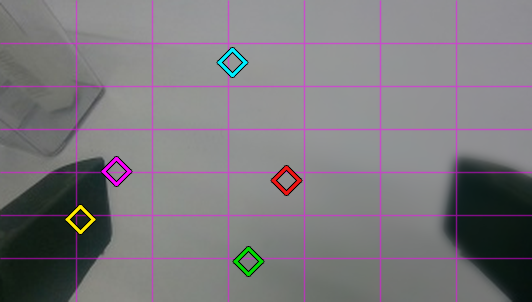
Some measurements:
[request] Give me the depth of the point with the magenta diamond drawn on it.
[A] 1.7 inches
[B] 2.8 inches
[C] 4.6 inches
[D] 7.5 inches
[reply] D
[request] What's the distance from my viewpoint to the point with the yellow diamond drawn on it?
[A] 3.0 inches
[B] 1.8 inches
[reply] A
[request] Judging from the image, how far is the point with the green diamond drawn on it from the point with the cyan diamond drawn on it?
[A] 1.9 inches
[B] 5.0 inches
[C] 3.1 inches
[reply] B
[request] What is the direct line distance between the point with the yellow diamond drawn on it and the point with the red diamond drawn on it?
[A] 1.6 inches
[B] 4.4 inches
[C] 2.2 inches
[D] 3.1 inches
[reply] B
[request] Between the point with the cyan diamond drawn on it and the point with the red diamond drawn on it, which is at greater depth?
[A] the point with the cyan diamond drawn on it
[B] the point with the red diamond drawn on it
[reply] A
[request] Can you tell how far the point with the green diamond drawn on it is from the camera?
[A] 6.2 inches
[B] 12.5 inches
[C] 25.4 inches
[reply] A
